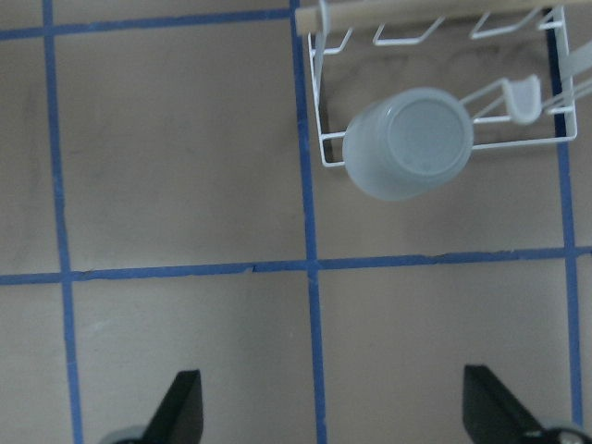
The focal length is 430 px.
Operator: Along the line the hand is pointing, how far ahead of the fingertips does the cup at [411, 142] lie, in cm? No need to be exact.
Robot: 10 cm more.
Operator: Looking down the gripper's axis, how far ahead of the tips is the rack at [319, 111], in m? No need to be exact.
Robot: About 0.26 m.
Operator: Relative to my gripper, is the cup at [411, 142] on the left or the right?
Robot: Right, as far as I can tell.
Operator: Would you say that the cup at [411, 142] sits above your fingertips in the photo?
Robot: Yes.
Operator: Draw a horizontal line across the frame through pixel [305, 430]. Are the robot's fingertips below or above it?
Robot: The robot's fingertips appear above pixel [305, 430] in the frame.
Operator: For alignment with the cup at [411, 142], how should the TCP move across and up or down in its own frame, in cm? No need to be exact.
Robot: Go 5 cm right and 9 cm up.
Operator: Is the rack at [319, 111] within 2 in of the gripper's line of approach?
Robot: No.
